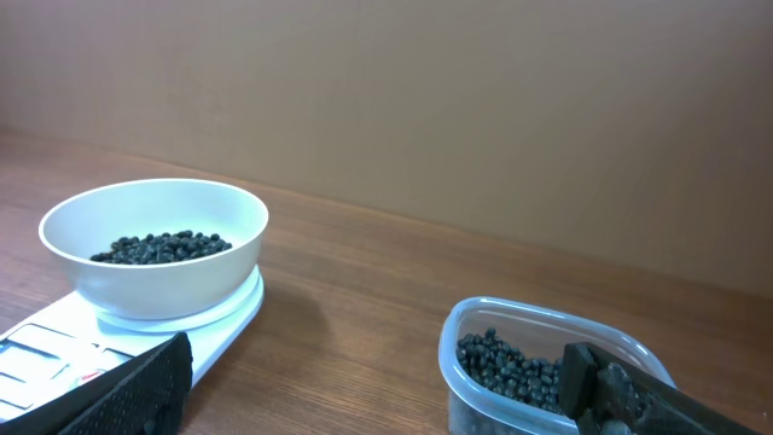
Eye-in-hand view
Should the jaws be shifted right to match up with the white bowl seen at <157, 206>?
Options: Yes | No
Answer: No
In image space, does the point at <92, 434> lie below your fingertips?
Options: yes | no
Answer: yes
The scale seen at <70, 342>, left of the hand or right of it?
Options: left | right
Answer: left
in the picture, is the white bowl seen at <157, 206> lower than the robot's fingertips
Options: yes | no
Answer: no
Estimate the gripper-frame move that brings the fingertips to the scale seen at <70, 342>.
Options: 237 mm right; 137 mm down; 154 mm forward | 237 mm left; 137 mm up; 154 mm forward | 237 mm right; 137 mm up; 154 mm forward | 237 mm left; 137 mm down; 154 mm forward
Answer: 237 mm left; 137 mm down; 154 mm forward
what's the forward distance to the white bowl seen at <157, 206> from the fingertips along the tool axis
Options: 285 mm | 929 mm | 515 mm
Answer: 285 mm
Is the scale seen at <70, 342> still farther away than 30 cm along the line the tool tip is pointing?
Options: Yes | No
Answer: No
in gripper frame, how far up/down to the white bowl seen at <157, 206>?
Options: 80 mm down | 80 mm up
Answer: 80 mm down
